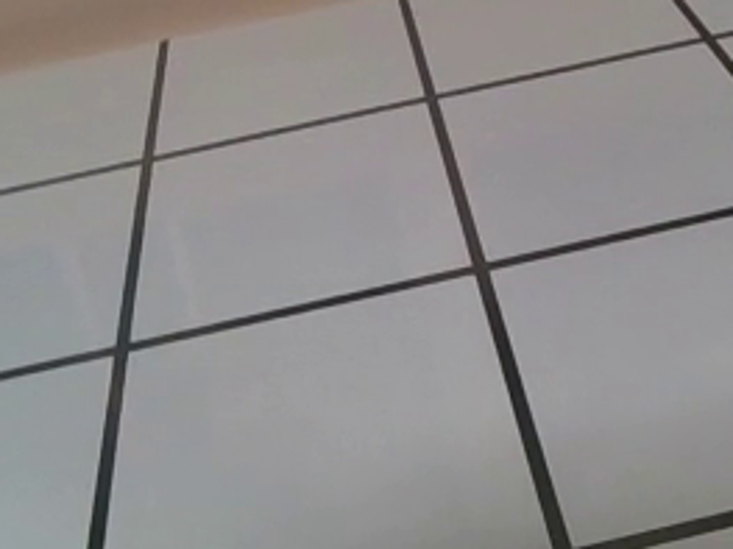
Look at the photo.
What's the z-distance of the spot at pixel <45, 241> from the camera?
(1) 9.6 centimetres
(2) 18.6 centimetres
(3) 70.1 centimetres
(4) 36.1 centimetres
(4) 36.1 centimetres
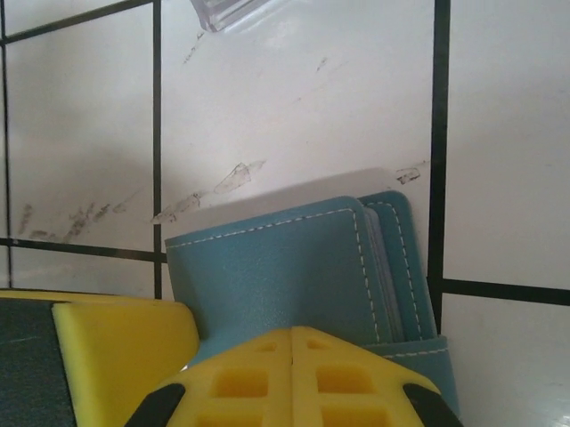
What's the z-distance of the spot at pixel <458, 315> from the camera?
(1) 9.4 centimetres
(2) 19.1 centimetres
(1) 9.4 centimetres
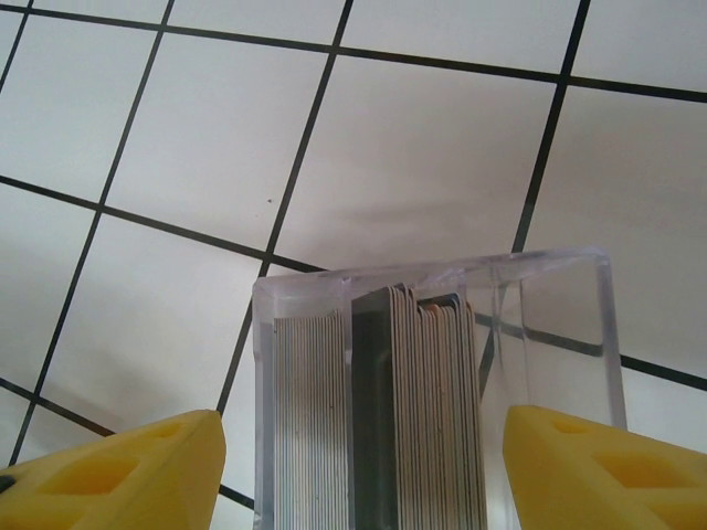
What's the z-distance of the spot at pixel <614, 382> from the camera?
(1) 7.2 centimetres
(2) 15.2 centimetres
(2) 15.2 centimetres
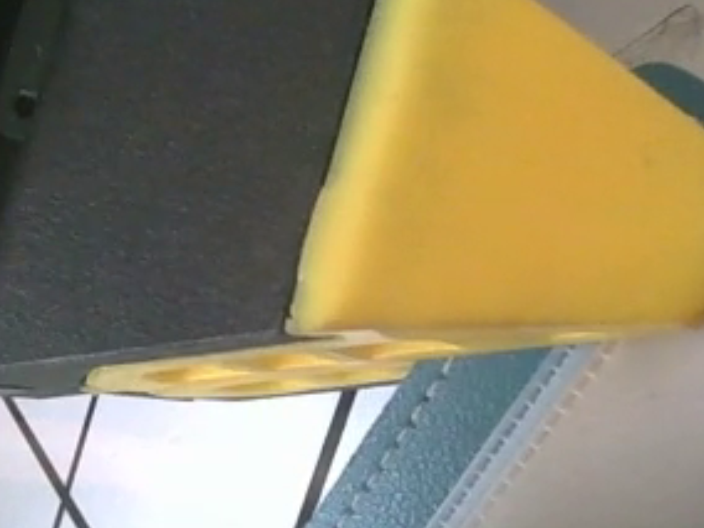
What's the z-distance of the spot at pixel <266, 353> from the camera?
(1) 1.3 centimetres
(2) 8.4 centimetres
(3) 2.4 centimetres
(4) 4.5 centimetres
(2) 8.4 centimetres
